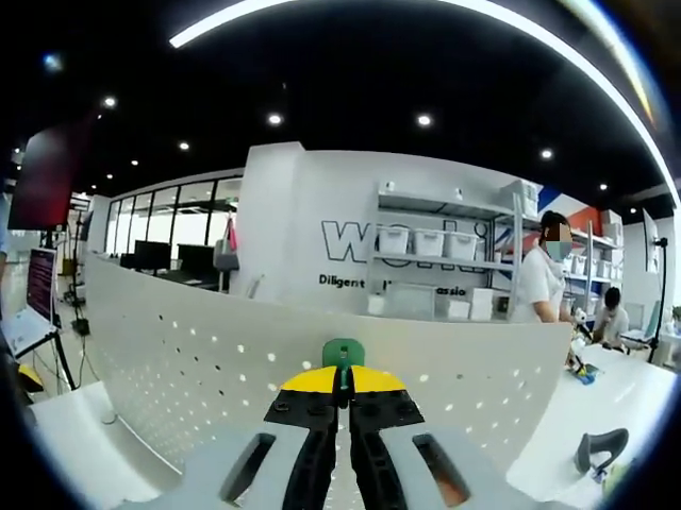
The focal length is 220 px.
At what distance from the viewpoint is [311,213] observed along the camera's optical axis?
2.651 meters

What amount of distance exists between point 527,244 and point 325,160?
2.735 meters

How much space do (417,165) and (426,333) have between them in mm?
2844

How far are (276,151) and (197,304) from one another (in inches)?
112.00

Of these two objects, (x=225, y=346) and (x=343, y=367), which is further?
(x=225, y=346)

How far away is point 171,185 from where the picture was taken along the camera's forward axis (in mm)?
3470

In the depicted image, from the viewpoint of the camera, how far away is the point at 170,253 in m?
2.347

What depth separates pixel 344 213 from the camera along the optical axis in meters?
2.606

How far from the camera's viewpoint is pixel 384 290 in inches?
98.36

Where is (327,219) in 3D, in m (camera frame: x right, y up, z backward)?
(-0.200, 0.514, -2.627)

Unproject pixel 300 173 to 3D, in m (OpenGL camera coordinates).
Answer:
(-0.545, 1.119, -2.632)

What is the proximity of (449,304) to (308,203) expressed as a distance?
1.967 metres

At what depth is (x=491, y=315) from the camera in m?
1.909

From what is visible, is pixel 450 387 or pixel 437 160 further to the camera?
pixel 437 160

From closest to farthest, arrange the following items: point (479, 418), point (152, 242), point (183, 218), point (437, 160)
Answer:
1. point (479, 418)
2. point (152, 242)
3. point (437, 160)
4. point (183, 218)

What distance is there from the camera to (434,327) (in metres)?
0.128

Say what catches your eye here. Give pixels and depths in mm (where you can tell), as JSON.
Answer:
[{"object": "metal shelving rack", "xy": [447, 255], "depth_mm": 1932}, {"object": "red screen", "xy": [48, 175]}, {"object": "black ceiling", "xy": [351, 64]}, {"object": "white wall", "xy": [320, 202], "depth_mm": 2640}]

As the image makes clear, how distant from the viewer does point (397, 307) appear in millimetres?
2038
